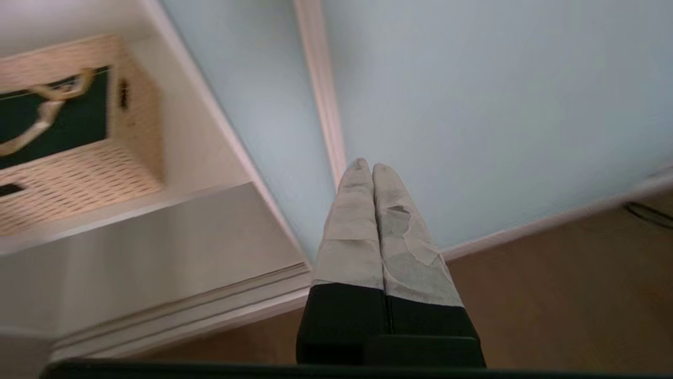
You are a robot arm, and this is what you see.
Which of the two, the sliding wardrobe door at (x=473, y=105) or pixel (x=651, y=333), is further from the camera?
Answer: Pixel (x=651, y=333).
